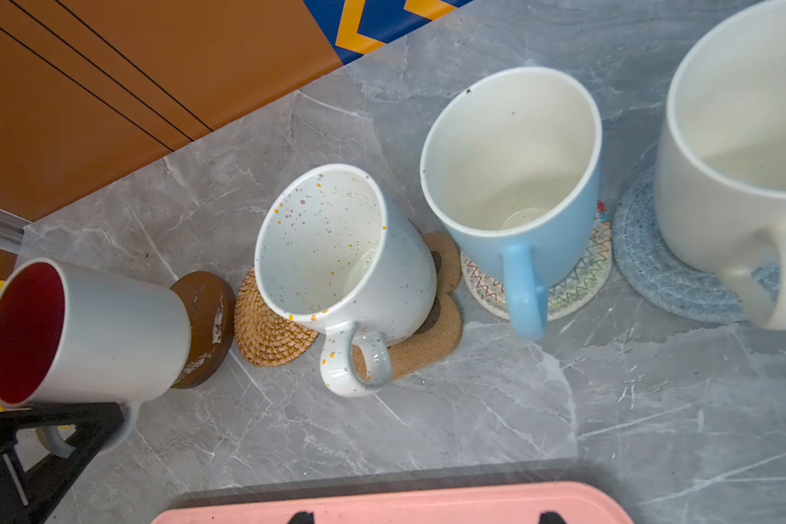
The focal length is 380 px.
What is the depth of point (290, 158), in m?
0.401
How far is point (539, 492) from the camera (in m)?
0.223
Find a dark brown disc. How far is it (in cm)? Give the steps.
Position in the image: (206, 330)
Edge pixels: (203, 271), (204, 382)
Span in pixels = √((204 - 203)² + (382 - 271)²) = 111 px
Physical span ≈ 10.4 cm
Distance = focal length × physical span / span in pixels = 380 × 10.4 / 111 = 35.6 cm
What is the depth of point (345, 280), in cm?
30.3
